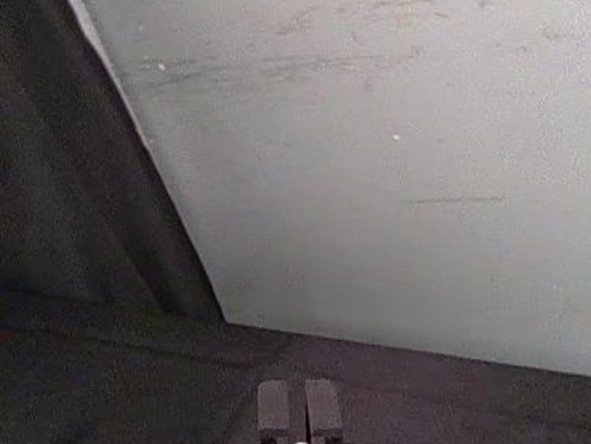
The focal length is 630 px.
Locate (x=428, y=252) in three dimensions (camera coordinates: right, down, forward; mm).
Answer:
(171, 38, 837)

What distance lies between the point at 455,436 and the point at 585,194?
1.228 ft

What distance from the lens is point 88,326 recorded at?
682 mm

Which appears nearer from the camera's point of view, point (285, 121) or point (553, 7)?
point (553, 7)

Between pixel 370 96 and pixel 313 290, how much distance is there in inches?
14.02

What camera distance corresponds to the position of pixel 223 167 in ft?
3.042

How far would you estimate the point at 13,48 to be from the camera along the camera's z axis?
2.770 feet

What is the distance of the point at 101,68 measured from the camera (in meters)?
0.895

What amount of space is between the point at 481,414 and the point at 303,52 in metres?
0.469

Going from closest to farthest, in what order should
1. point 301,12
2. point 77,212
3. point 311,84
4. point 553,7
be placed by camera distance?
point 553,7
point 301,12
point 311,84
point 77,212

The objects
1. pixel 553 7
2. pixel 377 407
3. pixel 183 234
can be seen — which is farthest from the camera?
pixel 183 234

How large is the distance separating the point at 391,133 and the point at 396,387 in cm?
36.3

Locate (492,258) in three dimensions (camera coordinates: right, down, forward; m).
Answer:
(0.240, 0.043, 0.796)

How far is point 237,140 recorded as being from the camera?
34.69 inches

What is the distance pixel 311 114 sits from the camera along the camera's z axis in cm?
79.6

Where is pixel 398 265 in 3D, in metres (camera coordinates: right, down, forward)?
(0.137, 0.057, 0.875)

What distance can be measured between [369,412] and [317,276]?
501mm

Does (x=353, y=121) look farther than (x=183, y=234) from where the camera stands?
No

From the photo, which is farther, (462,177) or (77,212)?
(77,212)

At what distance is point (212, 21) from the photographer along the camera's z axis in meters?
0.784

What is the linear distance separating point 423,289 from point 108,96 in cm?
52.4

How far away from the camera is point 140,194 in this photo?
0.965m

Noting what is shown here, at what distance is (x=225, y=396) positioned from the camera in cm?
52.5
